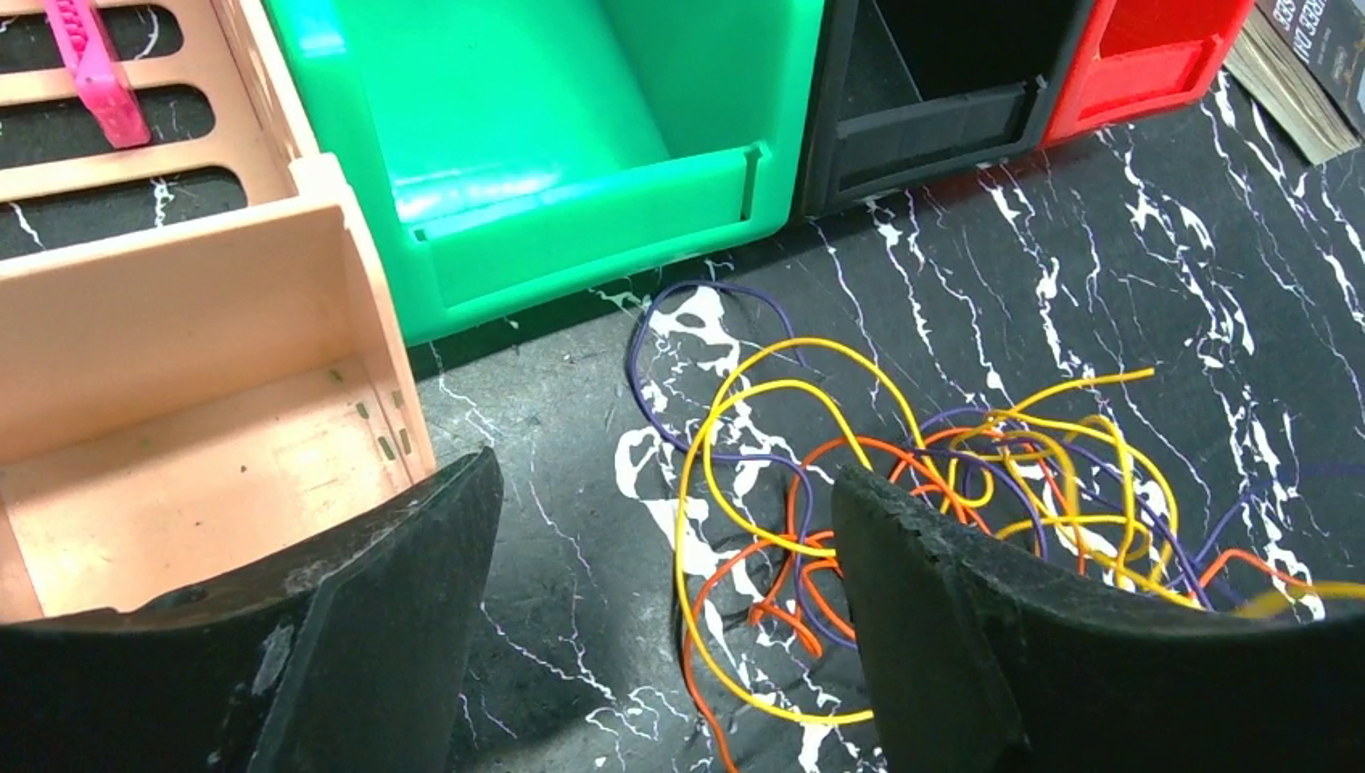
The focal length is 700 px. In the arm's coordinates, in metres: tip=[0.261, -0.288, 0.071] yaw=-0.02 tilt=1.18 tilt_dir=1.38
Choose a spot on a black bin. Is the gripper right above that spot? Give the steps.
Black bin: at (940, 76)
Where the gripper would land: (588, 503)
Offset right in the image ≈ 0.131 m
Offset up in the image ≈ 0.170 m
Image right, in the arm's axes = (cos(yaw), sin(yaw)) = (cos(-0.02), sin(-0.02)) = (1.000, -0.020)
Image up, in the arm's axes = (-sin(yaw), cos(yaw)) = (0.020, 1.000)
Move = offset right × image right + offset up × image up = 0.131 × (1.000, -0.020) + 0.170 × (0.020, 1.000) = (0.134, 0.167) m
Target = tip + move = (0.261, -0.288) + (0.134, 0.167) = (0.395, -0.121) m
Length of the move = √(0.134² + 0.167²) = 0.214 m
Lined up (within 0.02 m)? 0.214 ≥ 0.02, so no
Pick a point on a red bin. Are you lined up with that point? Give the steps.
Red bin: at (1167, 73)
Where the gripper would land: (588, 503)
Offset right in the image ≈ 0.230 m
Offset up in the image ≈ 0.185 m
Image right, in the arm's axes = (cos(yaw), sin(yaw)) = (cos(-0.02), sin(-0.02)) = (1.000, -0.020)
Image up, in the arm's axes = (-sin(yaw), cos(yaw)) = (0.020, 1.000)
Move = offset right × image right + offset up × image up = 0.230 × (1.000, -0.020) + 0.185 × (0.020, 1.000) = (0.234, 0.180) m
Target = tip + move = (0.261, -0.288) + (0.234, 0.180) = (0.495, -0.108) m
Length of the move = √(0.234² + 0.180²) = 0.295 m
Lined up (within 0.02 m)? 0.295 ≥ 0.02, so no
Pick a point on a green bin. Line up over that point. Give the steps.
Green bin: at (560, 136)
Where the gripper would land: (588, 503)
Offset right in the image ≈ -0.014 m
Offset up in the image ≈ 0.114 m
Image right, in the arm's axes = (cos(yaw), sin(yaw)) = (cos(-0.02), sin(-0.02)) = (1.000, -0.020)
Image up, in the arm's axes = (-sin(yaw), cos(yaw)) = (0.020, 1.000)
Move = offset right × image right + offset up × image up = -0.014 × (1.000, -0.020) + 0.114 × (0.020, 1.000) = (-0.012, 0.114) m
Target = tip + move = (0.261, -0.288) + (-0.012, 0.114) = (0.249, -0.174) m
Length of the move = √((-0.012)² + 0.114²) = 0.115 m
Lined up to begin with (within 0.02 m)? 0.115 ≥ 0.02, so no
